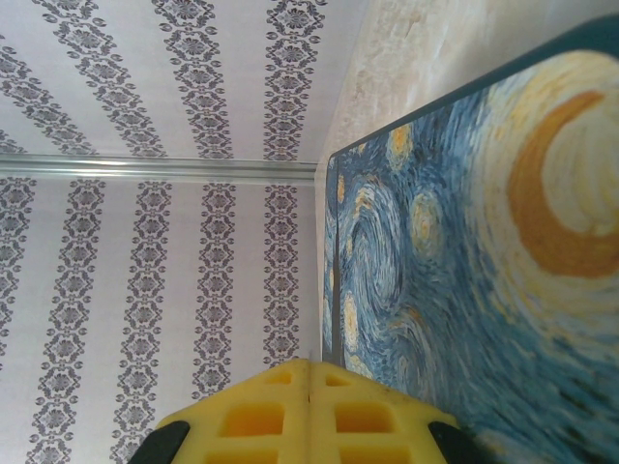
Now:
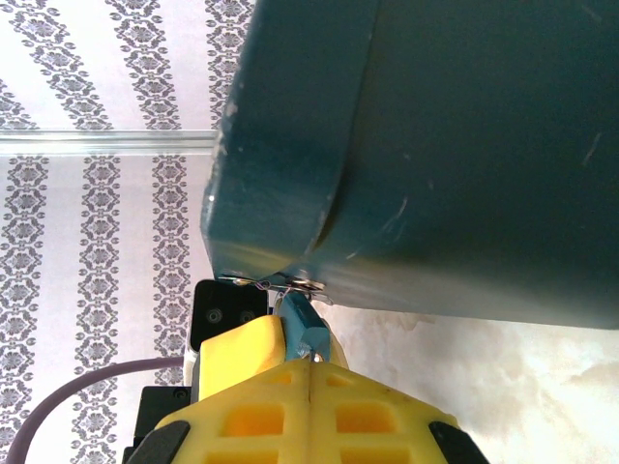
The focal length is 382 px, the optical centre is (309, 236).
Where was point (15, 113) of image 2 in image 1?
[78, 141]
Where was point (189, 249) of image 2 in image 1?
[232, 281]
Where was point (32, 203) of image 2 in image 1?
[88, 227]
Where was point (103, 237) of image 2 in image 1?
[151, 265]
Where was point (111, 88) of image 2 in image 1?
[167, 122]
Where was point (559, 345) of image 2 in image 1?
out of view
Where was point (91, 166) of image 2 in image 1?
[144, 192]
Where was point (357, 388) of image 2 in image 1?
on the gripper
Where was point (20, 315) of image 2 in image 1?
[70, 338]
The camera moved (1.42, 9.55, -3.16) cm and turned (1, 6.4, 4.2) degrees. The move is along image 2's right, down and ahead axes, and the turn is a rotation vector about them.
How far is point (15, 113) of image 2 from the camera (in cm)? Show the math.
Match in image 1: (78, 141)
Lens distortion: small
Without the rotation = (78, 141) rotated by (-1, -6.4, -4.2) degrees = (10, 161)
Parallax in y = 161 - 113 = 48 px
Pixels from centre = 161 - 236 = -75 px
Depth = (focal length * move down - pixels from centre * move ahead) / parallax = (382 * 9.55 - (-75) * (-3.16)) / 48 = (3648.1 - 237) / 48 = 3411.1 / 48 = 71.1 cm
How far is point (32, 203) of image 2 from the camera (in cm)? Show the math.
Match in image 1: (88, 227)
Lens distortion: small
Without the rotation = (88, 227) rotated by (-1, -6.4, -4.2) degrees = (27, 252)
Parallax in y = 252 - 203 = 49 px
Pixels from centre = 252 - 236 = 16 px
Depth = (focal length * move down - pixels from centre * move ahead) / parallax = (382 * 9.55 - 16 * (-3.16)) / 49 = (3648.1 - (-50.56)) / 49 = 3698.66 / 49 = 75.5 cm
